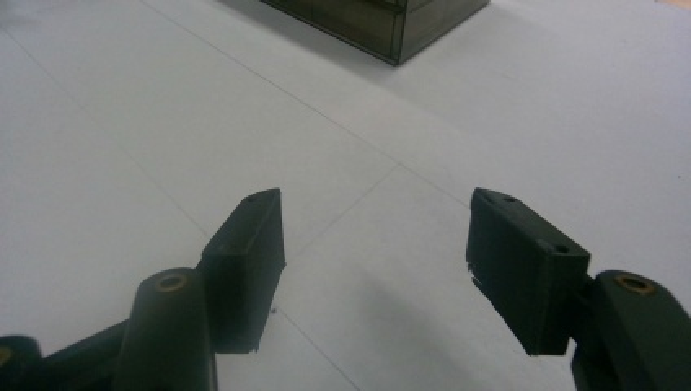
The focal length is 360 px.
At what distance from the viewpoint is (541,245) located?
0.07 metres

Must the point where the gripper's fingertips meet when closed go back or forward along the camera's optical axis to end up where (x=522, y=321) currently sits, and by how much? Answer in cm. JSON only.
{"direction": "back", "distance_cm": 3.5}

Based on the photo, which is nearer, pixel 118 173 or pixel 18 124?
pixel 118 173

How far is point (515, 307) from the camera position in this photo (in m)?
0.08

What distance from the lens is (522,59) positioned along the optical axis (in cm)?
24.2

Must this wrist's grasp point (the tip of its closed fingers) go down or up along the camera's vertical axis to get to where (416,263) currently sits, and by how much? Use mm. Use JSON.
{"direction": "down", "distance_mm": 22}

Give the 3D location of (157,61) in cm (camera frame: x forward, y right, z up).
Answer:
(23.7, -12.6, 9.0)

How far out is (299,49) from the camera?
0.25 m

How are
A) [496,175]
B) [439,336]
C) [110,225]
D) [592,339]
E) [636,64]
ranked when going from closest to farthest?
1. [592,339]
2. [439,336]
3. [110,225]
4. [496,175]
5. [636,64]

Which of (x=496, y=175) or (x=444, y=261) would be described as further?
(x=496, y=175)

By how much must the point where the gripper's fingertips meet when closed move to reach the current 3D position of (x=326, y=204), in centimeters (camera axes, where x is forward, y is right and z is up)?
(5.5, -1.7, 0.2)

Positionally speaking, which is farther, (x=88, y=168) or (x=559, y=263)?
(x=88, y=168)

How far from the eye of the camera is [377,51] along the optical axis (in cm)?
23.5

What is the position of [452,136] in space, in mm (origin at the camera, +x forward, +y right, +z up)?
(196, 59, 33)

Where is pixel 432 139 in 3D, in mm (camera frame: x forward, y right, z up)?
(194, 48, 30)

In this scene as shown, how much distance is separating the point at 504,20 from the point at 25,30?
359 mm

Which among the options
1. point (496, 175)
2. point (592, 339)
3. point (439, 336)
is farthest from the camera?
point (496, 175)

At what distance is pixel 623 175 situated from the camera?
0.596 feet

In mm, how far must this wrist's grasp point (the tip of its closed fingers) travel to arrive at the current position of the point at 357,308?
46

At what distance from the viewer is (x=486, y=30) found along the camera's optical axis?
0.867 feet

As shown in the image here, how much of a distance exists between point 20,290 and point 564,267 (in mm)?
189

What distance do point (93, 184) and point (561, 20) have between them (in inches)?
13.29

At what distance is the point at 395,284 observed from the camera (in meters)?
0.14

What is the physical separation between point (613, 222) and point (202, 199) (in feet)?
0.64

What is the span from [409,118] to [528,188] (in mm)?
74

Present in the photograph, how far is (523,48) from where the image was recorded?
9.89 inches
